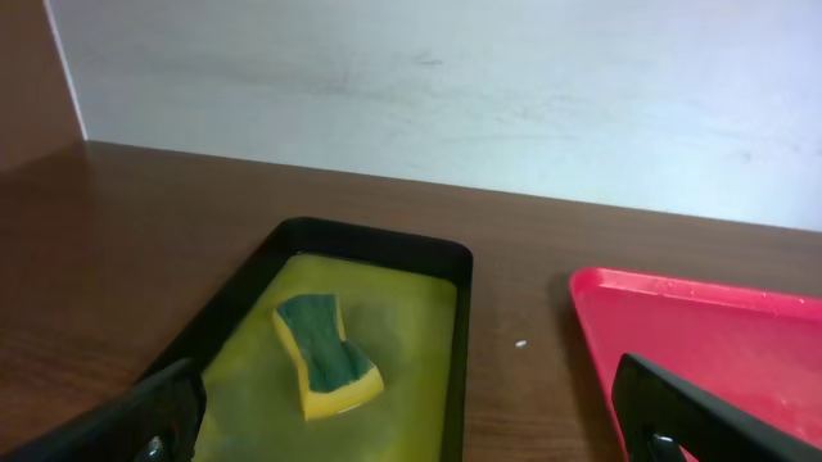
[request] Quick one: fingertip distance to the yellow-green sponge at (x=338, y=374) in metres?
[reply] 0.187 metres
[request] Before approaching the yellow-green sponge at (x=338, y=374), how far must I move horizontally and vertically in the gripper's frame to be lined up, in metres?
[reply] left 0.047 metres, down 0.128 metres
